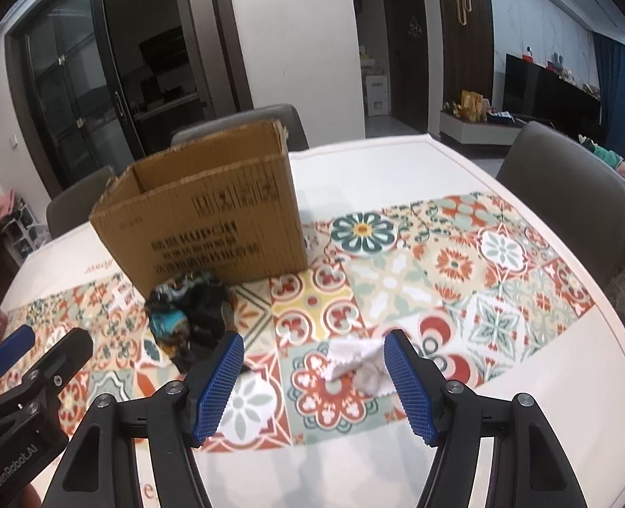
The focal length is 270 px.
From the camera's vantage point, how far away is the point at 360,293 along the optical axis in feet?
0.95

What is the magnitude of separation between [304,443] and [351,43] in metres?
1.53

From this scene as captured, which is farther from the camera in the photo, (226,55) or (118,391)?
(226,55)

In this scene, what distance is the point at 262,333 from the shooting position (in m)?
0.27

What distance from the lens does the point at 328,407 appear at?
20.2 cm

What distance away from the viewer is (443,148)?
55.9 centimetres

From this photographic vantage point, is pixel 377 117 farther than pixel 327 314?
Yes

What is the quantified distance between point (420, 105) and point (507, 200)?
2716mm

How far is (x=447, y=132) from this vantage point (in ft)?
6.81

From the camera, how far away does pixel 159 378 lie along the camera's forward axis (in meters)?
0.23

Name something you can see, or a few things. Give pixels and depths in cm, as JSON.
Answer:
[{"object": "small white cloth", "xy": [352, 364], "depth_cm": 20.8}]

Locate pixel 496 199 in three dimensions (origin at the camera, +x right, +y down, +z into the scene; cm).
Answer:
(33.0, -10.1, 38.6)

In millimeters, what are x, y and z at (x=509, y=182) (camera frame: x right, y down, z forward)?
(464, -174, 483)

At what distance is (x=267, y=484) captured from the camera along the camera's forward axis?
0.504 ft

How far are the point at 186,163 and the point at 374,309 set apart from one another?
0.32 metres

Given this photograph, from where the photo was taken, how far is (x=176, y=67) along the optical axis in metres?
2.49

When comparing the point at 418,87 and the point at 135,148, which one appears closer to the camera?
the point at 135,148

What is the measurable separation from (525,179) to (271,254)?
1.872 feet
